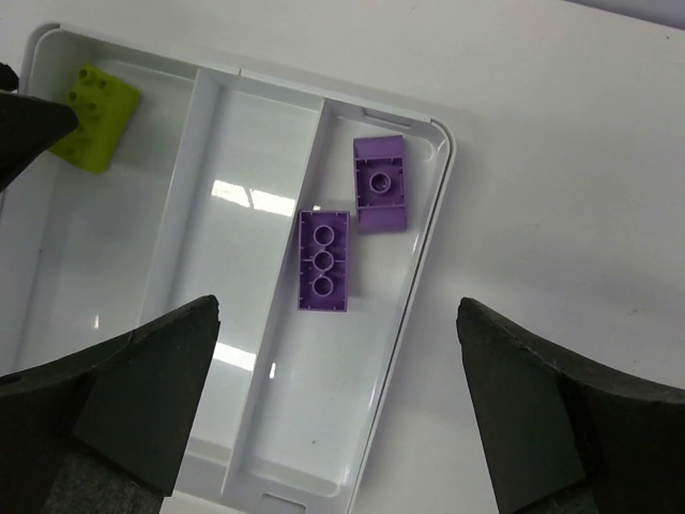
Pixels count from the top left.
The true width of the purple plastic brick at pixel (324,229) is 3 centimetres.
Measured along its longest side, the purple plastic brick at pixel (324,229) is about 6 centimetres.
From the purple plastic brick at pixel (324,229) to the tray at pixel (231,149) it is 9 centimetres.
